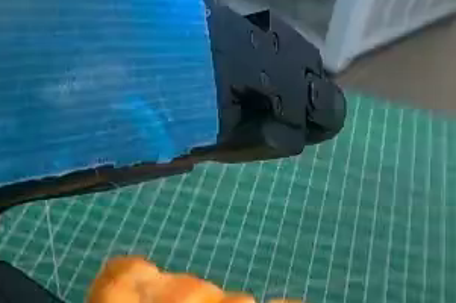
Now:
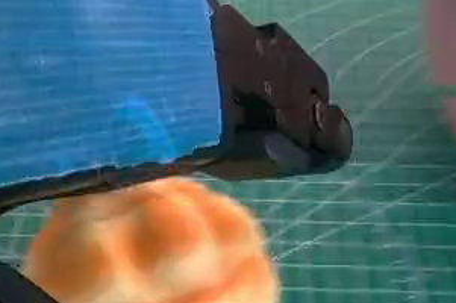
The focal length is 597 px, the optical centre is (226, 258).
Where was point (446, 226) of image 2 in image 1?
out of view
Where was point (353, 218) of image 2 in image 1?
out of view
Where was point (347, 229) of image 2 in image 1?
out of view
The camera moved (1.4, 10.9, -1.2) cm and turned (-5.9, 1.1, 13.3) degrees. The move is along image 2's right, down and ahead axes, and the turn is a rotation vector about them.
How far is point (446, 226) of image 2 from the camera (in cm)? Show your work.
In image 1: out of view, so can't triangulate
Depth ≈ 21.5 cm
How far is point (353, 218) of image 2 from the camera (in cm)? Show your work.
In image 1: out of view, so can't triangulate
Depth ≈ 21.6 cm
